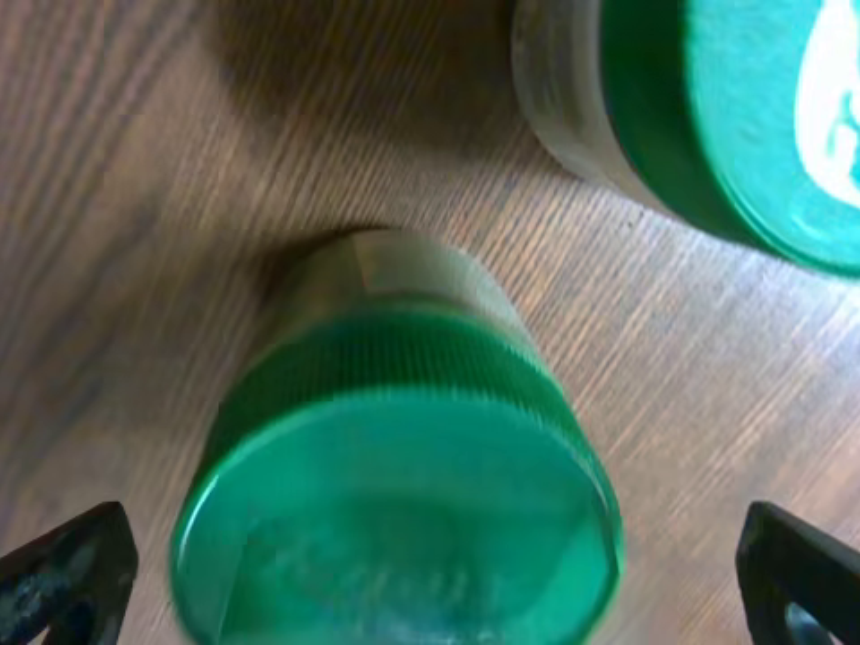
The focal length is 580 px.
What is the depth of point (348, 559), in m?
0.08
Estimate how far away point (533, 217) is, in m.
0.15
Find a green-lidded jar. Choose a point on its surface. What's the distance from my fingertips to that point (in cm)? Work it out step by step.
Where the fingertips would meet: pixel (441, 534), depth ≈ 9.5 cm
Green-lidded jar: pixel (402, 511), depth ≈ 7.9 cm
Ahead = object depth − fingertip depth = 7.9 − 9.5 = -1.6 cm
Right of the fingertips ≈ -0.5 cm
Down from the fingertips ≈ -0.9 cm
Straight-line distance = √(ahead² + right² + down²) = √((-1.6)² + (-0.5)² + (-0.9)²) = 1.9 cm
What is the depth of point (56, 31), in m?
0.12
